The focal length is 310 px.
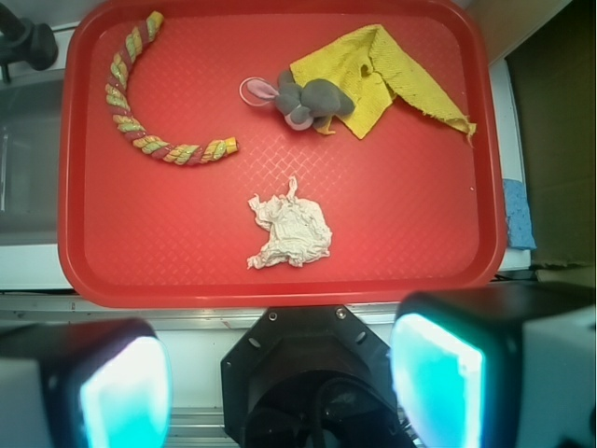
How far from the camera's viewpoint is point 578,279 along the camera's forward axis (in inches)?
10.21

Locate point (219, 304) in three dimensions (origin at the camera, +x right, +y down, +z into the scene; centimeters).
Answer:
(-5.7, 6.8, 27.4)

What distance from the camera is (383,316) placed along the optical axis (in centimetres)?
28.9

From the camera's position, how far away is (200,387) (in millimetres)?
283

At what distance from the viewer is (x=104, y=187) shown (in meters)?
0.290

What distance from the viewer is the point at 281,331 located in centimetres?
27.2

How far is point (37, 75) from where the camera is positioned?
0.300m

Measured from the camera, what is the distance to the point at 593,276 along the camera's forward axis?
240mm

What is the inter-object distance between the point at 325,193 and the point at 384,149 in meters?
0.073

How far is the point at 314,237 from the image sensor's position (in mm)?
269

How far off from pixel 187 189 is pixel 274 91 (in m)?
0.119

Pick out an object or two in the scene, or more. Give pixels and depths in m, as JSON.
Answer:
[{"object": "mouse", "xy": [312, 100], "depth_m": 0.254}]

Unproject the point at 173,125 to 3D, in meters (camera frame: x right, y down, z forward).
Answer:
(-0.107, -0.100, 0.295)

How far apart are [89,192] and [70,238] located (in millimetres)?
47

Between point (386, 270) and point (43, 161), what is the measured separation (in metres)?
0.357
